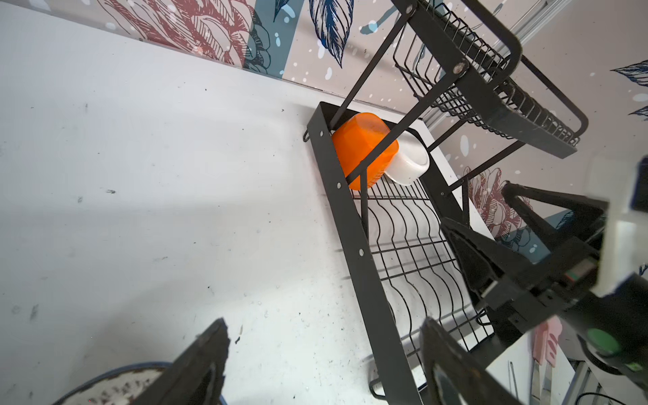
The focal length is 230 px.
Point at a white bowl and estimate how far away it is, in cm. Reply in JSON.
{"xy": [410, 162], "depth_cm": 43.4}
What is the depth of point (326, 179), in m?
0.36
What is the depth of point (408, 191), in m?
0.47
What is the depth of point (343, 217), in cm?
32.0
